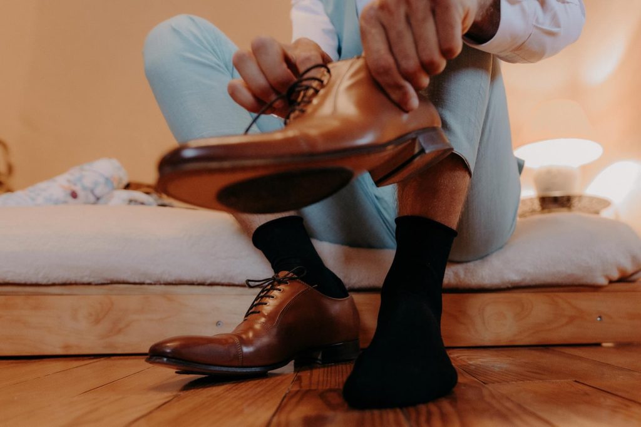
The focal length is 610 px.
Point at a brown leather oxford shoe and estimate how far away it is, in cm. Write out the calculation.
Pixel: (309, 148)
Endpoints: (160, 188), (437, 114)
Size in pixels = √((437 − 160)² + (188 − 114)²) = 287 px
True size ≈ 27.2 cm
Depth = focal length × true size / size in pixels = 610 × 27.2 / 287 = 57.8 cm
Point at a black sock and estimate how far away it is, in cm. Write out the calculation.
Pixel: (408, 325)
Endpoints: (390, 406), (429, 220)
Size in pixels = √((429 − 390)² + (406 − 220)²) = 190 px
True size ≈ 20.4 cm
Depth = focal length × true size / size in pixels = 610 × 20.4 / 190 = 65.5 cm
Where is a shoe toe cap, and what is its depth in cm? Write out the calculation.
Pixel: (199, 349)
Endpoints: (149, 347), (240, 350)
Size in pixels = √((240 − 149)² + (350 − 347)²) = 91 px
True size ≈ 10.5 cm
Depth = focal length × true size / size in pixels = 610 × 10.5 / 91 = 70.4 cm
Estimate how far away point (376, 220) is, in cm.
101.3
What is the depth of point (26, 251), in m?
1.046
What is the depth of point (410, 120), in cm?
64.4
